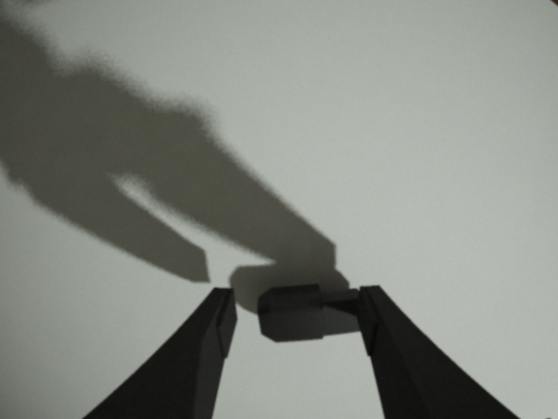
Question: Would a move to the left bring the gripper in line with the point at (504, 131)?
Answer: Nope

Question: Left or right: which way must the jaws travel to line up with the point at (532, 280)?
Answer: My answer: right.

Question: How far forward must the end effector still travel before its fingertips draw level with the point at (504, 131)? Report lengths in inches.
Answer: Close to 0.8 inches.

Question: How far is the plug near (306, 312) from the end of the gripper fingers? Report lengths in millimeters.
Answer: 5 millimeters away.

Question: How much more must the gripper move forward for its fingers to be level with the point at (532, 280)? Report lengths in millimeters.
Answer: 18 millimeters from the fingertips.

